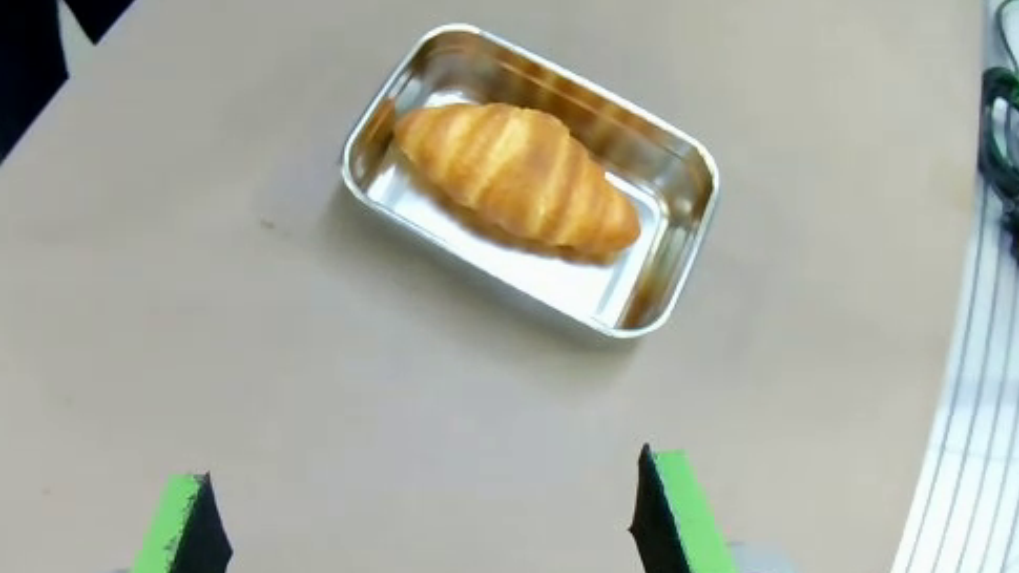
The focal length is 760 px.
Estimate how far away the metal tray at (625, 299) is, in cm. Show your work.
Physical span ≈ 19.2 cm
Edges: (376, 95), (693, 260)
Apparent span = √((693 − 376)² + (260 − 95)²) = 357 px
Distance from the camera = focal length × physical span ÷ apparent span = 760 × 19.2 ÷ 357 = 40.9 cm
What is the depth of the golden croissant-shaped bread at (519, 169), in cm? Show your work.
Physical span ≈ 14.5 cm
Edges: (410, 111), (638, 233)
Apparent span = √((638 − 410)² + (233 − 111)²) = 259 px
Distance from the camera = focal length × physical span ÷ apparent span = 760 × 14.5 ÷ 259 = 42.5 cm
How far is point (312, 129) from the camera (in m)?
0.447
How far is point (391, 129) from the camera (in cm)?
42.7
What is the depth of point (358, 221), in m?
0.428
